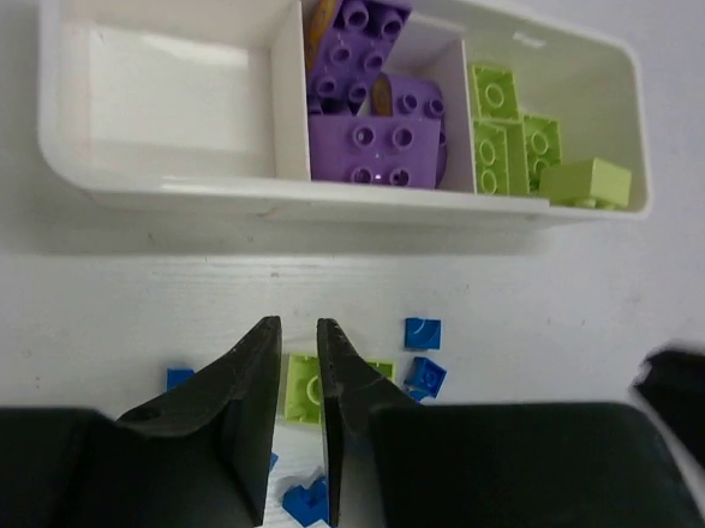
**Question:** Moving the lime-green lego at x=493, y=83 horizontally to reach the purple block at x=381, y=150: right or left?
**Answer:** left

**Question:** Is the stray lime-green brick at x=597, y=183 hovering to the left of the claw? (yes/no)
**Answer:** no

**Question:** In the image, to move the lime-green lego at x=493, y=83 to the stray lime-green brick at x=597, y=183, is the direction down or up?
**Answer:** down

